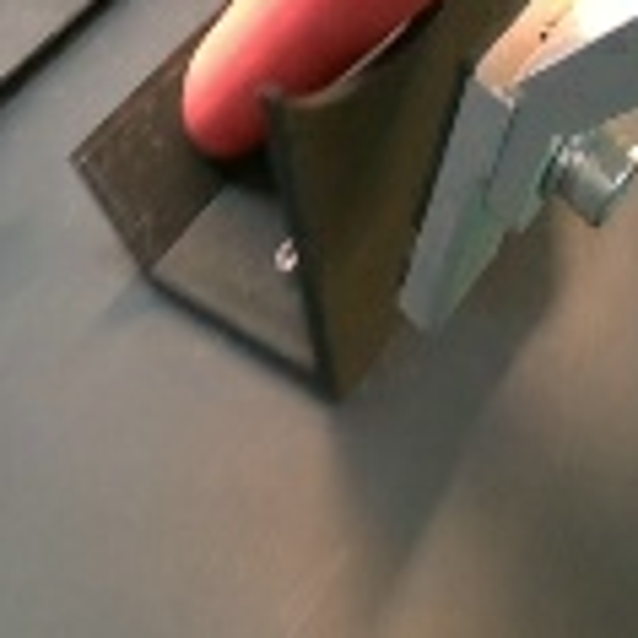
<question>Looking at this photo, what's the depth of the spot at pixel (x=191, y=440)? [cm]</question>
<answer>24.2 centimetres, roughly.</answer>
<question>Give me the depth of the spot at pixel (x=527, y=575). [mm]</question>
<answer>That's 201 millimetres.</answer>
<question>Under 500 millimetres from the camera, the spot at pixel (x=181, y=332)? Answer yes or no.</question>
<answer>Yes</answer>
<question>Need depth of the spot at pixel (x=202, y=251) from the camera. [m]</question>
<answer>The depth is 0.277 metres.</answer>
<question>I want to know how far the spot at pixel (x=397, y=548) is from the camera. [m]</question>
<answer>Somewhere near 0.210 metres.</answer>
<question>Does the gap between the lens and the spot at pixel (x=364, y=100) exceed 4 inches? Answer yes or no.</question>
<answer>Yes</answer>
